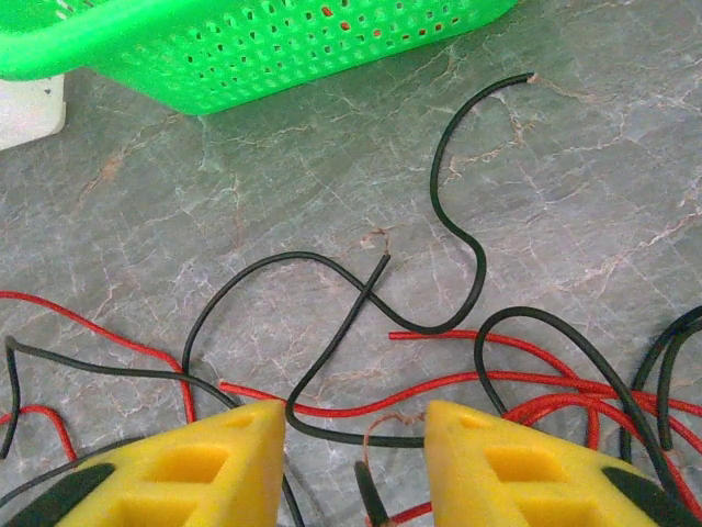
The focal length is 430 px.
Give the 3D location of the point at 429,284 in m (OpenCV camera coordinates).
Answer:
(0.031, 0.011, 0.183)

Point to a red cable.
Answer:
(494, 379)

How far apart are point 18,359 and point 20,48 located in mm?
177

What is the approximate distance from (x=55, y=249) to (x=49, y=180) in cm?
4.6

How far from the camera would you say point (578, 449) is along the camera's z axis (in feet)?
0.227

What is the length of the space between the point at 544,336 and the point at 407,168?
92 mm

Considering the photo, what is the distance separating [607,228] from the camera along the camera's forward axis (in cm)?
16.8

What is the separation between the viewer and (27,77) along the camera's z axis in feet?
0.465

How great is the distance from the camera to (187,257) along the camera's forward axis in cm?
21.8

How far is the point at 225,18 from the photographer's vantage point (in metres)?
0.146

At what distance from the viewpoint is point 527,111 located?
187 mm

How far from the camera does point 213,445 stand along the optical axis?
71 mm

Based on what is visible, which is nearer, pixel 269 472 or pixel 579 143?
pixel 269 472

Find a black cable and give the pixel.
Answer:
(450, 223)

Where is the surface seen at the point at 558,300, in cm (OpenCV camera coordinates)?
(8.0, 1.6, 16.8)

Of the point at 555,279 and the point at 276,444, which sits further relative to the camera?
the point at 555,279

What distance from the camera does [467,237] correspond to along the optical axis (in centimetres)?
17.7

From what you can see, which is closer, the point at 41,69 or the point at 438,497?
the point at 438,497

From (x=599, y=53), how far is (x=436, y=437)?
182mm
